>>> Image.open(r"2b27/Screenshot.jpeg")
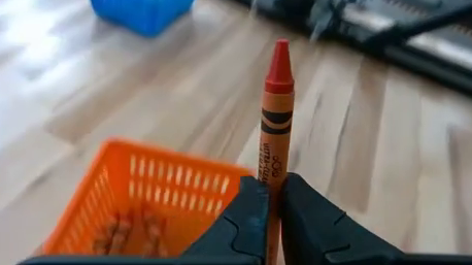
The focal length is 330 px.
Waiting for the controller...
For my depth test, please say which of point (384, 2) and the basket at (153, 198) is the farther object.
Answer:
Point (384, 2), it's more distant.
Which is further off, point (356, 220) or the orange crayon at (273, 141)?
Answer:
Point (356, 220) lies farther out.
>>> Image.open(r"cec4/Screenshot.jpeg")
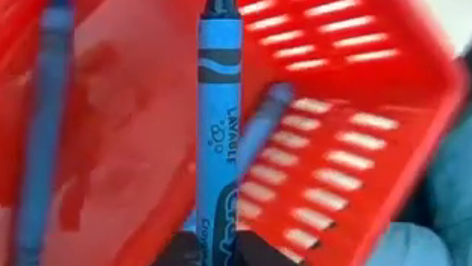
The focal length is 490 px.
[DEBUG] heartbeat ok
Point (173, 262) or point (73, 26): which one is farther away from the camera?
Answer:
Point (73, 26) sits farther back.
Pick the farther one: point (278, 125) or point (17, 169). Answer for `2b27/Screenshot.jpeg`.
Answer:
Point (17, 169) is further.
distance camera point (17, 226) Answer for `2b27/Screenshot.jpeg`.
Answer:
Estimated at 24.1 centimeters.
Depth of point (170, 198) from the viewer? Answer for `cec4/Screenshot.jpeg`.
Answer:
The camera is 16.3 centimeters from point (170, 198).
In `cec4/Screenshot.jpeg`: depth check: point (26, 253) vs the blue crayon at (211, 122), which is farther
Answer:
My answer is point (26, 253).
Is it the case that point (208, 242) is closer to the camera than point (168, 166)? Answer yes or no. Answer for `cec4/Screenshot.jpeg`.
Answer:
Yes.
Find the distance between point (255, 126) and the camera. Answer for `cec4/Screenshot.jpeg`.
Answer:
It's about 16.8 centimeters away.
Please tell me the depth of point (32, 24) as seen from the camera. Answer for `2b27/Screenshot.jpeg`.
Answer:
Its depth is about 41.2 centimeters.
